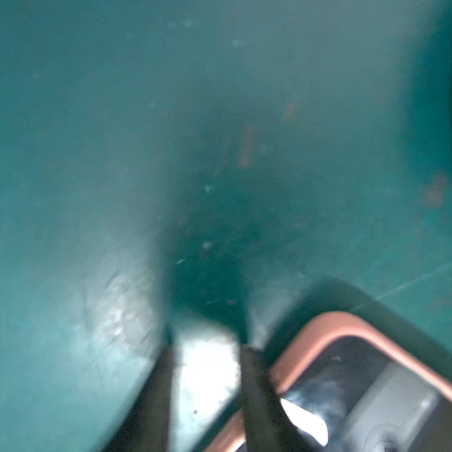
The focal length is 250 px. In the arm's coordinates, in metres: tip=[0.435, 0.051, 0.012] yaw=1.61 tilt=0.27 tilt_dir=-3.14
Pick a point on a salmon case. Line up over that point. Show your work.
Salmon case: pixel (359, 392)
Where the gripper would land: (208, 360)
Offset right in the image ≈ 0.054 m
Offset up in the image ≈ -0.007 m
Image right, in the arm's axes = (cos(yaw), sin(yaw)) = (cos(1.61), sin(1.61)) = (-0.039, 0.999)
Image up, in the arm's axes = (-sin(yaw), cos(yaw)) = (-0.999, -0.039)
Move = offset right × image right + offset up × image up = 0.054 × (-0.039, 0.999) + (-0.007) × (-0.999, -0.039) = (0.005, 0.054) m
Target = tip + move = (0.435, 0.051) + (0.005, 0.054) = (0.440, 0.105) m
Length of the move = √(0.005² + 0.054²) = 0.054 m
Lined up before moving (within 0.02 m)? 0.054 ≥ 0.02, so no
